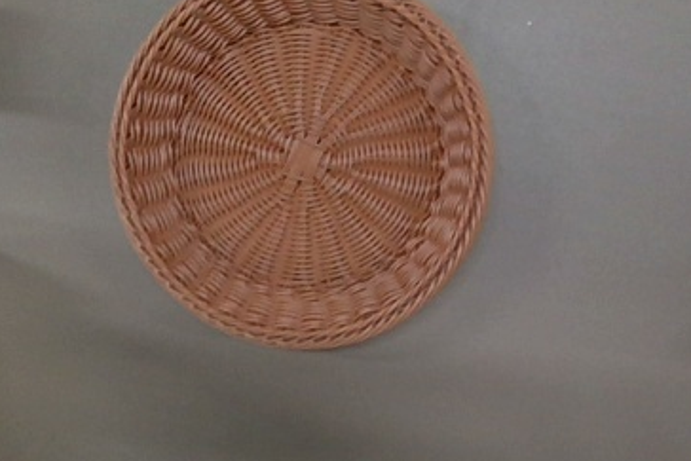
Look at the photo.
Prompt: Am I right that the round reddish-brown wicker basket is wider than 5 in? (Y/N)
Response: Y

